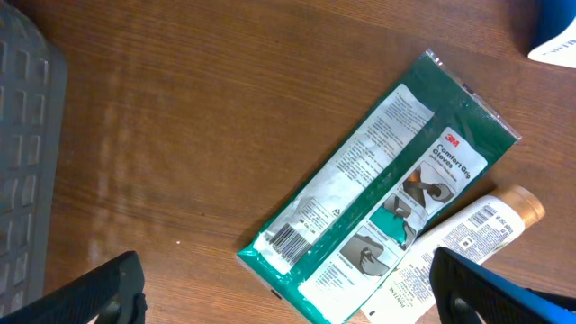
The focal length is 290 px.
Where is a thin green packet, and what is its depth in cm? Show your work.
Location: (430, 138)
Edges: (281, 296), (473, 93)
Apparent size = sqrt((473 - 281)^2 + (296 - 93)^2) = 279 px
Physical size: about 31.0 cm
Depth = focal length * physical size / apparent size = 290 * 31.0 / 279 = 32.2 cm
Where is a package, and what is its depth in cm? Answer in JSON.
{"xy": [481, 229], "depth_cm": 30.6}
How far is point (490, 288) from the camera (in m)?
0.07
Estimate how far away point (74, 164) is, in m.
0.32
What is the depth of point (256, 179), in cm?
32.7
